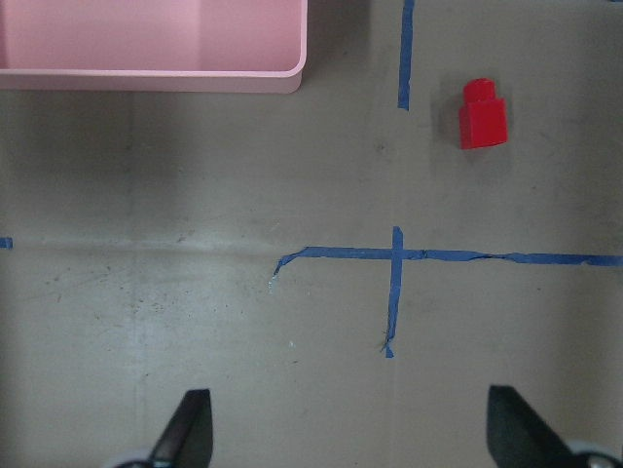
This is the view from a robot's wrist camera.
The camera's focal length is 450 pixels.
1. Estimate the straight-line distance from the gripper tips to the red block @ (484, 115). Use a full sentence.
From the end effector fingertips to the red block @ (484, 115) it is 30.5 centimeters.
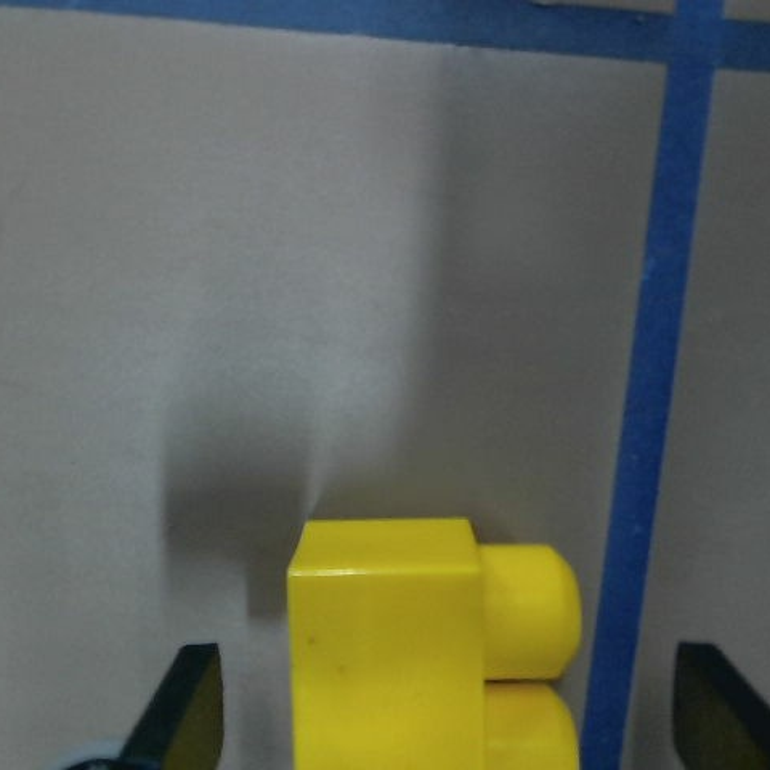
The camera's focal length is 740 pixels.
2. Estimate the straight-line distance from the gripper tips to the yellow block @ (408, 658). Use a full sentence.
From the end effector fingertips to the yellow block @ (408, 658) it is 2.2 centimeters.
